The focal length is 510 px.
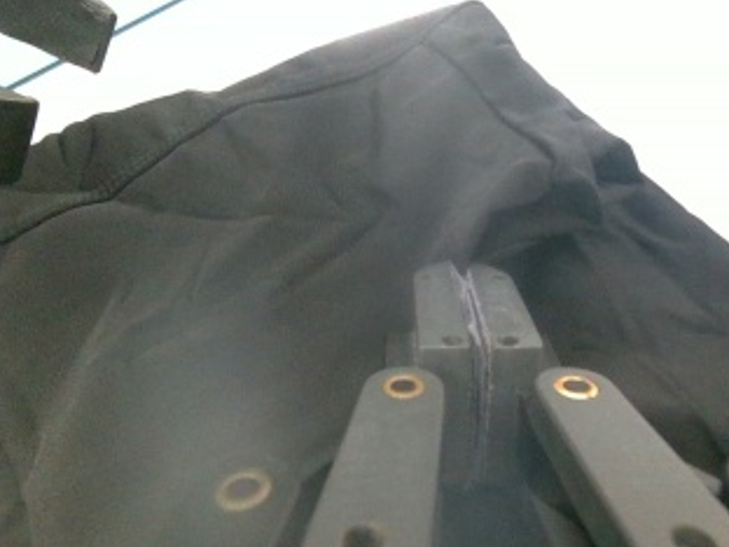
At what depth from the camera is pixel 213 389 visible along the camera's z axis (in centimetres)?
11.5

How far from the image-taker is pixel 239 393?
0.113 meters

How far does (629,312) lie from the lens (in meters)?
0.100

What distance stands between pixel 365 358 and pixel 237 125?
104mm

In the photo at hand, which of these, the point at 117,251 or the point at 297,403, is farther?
the point at 117,251

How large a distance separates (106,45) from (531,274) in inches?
6.35

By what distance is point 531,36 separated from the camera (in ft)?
0.671

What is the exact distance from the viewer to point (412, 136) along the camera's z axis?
0.158 m

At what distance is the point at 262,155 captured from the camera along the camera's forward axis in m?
0.171

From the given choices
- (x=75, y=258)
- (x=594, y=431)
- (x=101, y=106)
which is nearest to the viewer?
(x=594, y=431)

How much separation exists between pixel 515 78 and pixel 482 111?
0.015 meters

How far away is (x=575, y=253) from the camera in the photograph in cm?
11.5

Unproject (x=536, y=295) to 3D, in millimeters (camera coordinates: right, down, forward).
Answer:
(39, 5, 113)

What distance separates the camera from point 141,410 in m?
0.115

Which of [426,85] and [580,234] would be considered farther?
[426,85]

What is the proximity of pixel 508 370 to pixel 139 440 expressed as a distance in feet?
0.258

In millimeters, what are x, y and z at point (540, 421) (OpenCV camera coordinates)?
(24, 20, 67)

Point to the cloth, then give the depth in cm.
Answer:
(209,262), 14.5 cm
